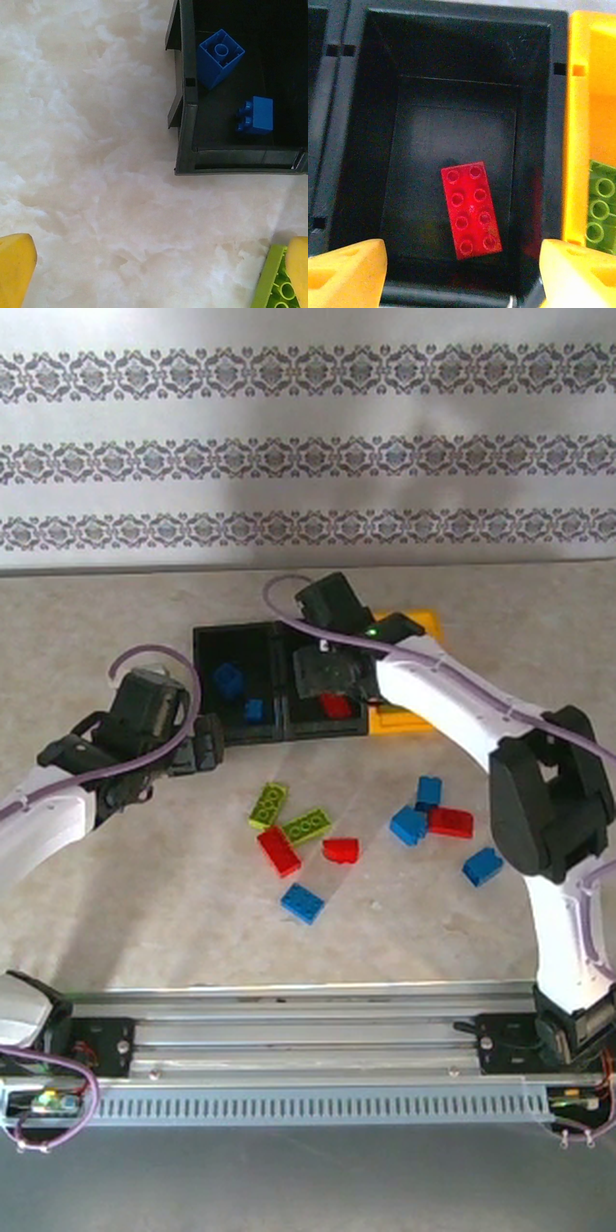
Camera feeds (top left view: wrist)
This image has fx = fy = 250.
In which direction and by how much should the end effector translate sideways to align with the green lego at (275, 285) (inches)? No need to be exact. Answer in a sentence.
With respect to the gripper tips, the lateral displacement of the green lego at (275, 285) is 4 inches right.
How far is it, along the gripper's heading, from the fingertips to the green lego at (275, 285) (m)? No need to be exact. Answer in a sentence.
To be level with the green lego at (275, 285), the gripper must still advance 0.07 meters.
